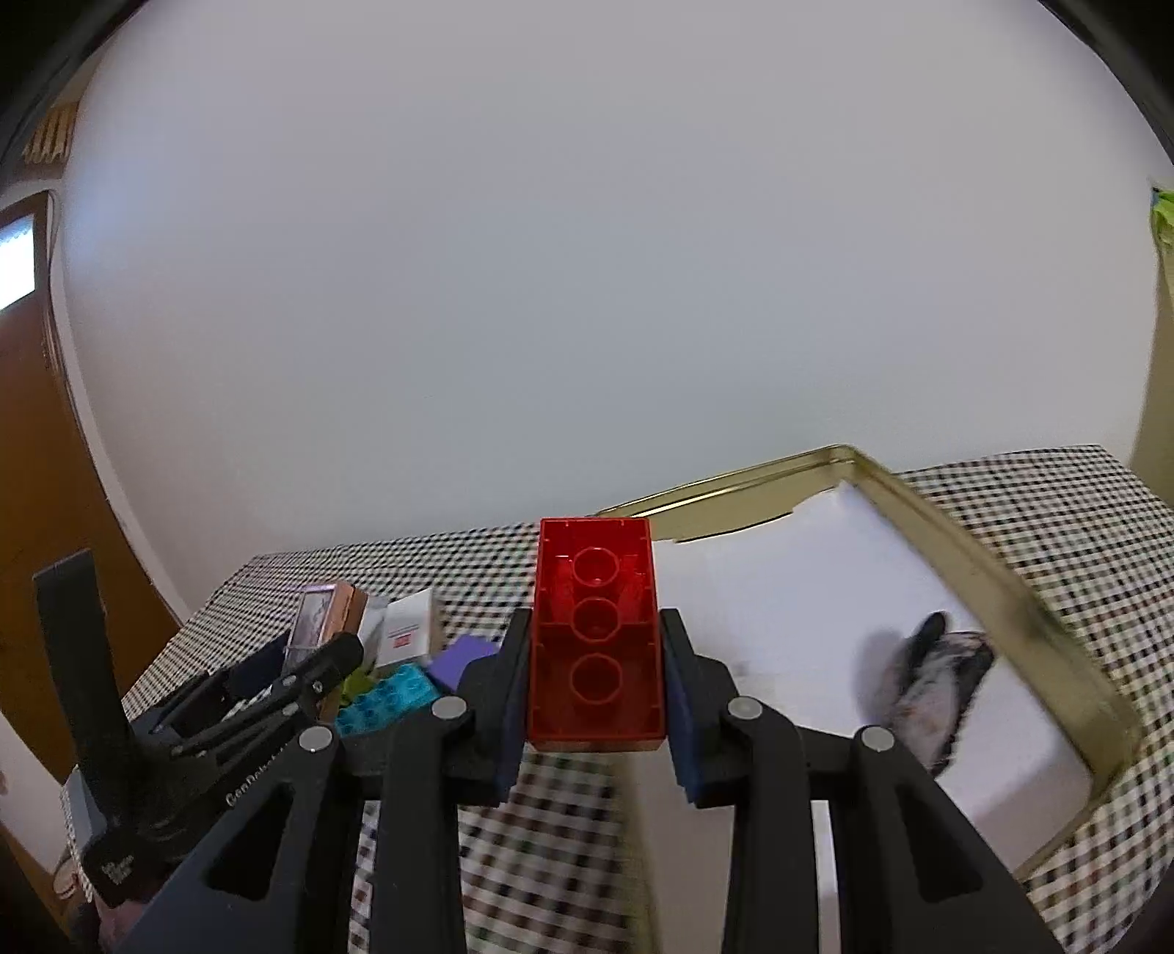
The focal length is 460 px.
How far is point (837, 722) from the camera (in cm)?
16.1
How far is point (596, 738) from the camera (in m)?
0.089
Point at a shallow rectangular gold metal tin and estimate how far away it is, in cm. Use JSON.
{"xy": [679, 521], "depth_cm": 30.8}
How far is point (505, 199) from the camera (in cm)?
28.4
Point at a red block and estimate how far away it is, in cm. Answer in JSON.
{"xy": [596, 680], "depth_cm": 10.0}
